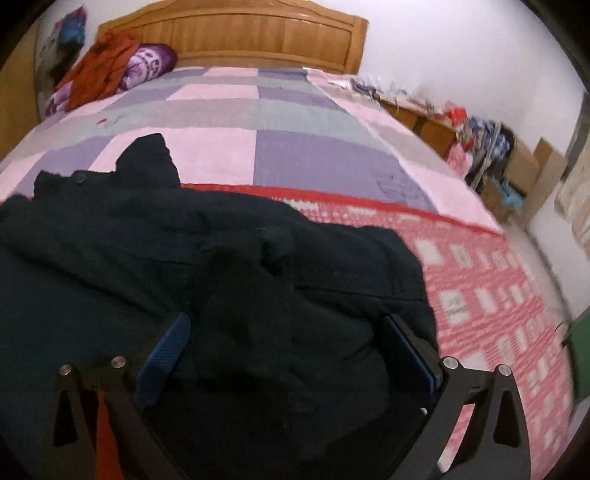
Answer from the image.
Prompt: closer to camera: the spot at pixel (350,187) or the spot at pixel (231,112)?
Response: the spot at pixel (350,187)

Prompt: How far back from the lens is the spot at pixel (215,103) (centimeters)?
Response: 51.6 centimeters

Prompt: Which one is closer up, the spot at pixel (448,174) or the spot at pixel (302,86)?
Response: the spot at pixel (448,174)

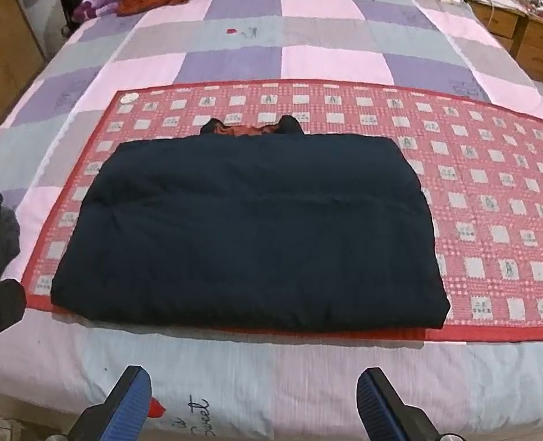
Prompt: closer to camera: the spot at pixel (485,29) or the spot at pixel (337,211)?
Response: the spot at pixel (337,211)

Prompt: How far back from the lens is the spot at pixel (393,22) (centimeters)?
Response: 125.5 centimeters

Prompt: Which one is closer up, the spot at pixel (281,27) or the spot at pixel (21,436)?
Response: the spot at pixel (21,436)

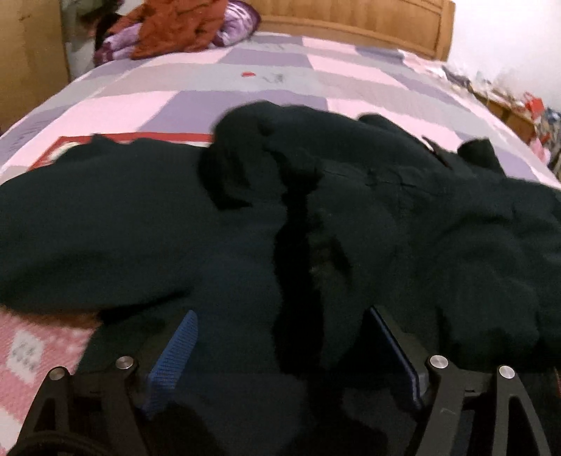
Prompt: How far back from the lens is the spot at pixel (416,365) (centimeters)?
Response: 5.8 centimeters

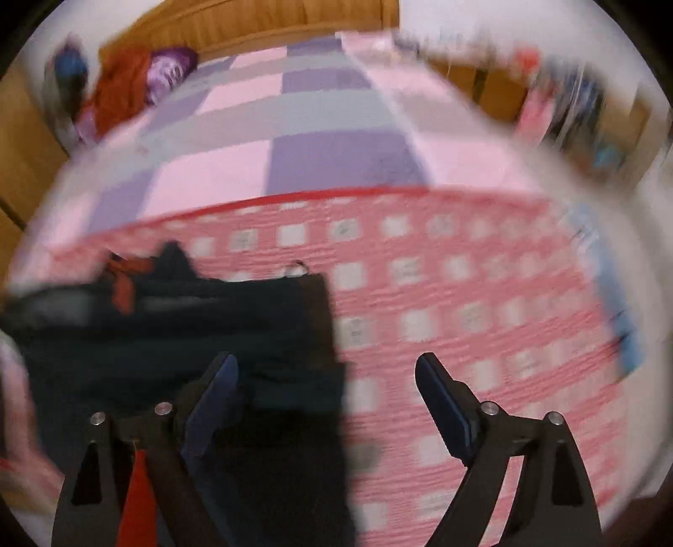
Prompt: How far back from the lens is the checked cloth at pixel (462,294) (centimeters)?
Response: 33.1 centimeters

